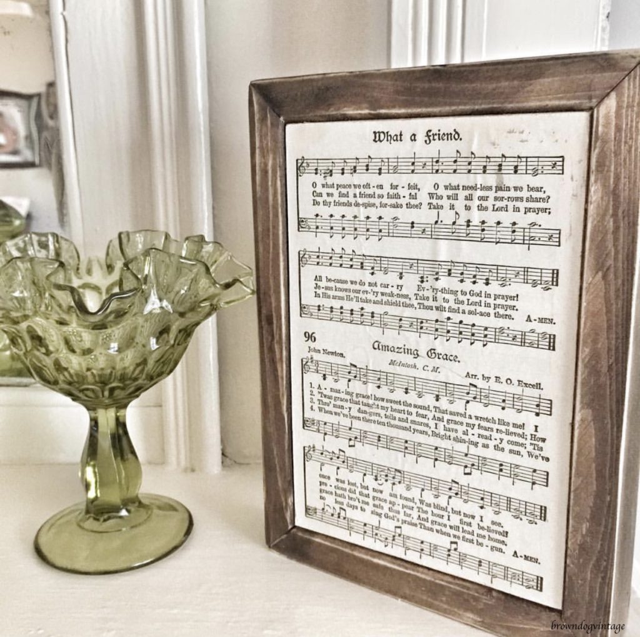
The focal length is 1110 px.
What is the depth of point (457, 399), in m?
0.486
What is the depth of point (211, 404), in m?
0.643
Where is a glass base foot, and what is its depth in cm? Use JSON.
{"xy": [114, 537], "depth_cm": 56.5}
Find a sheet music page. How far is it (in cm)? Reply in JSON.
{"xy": [440, 339], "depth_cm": 48.5}
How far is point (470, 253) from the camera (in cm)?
47.0
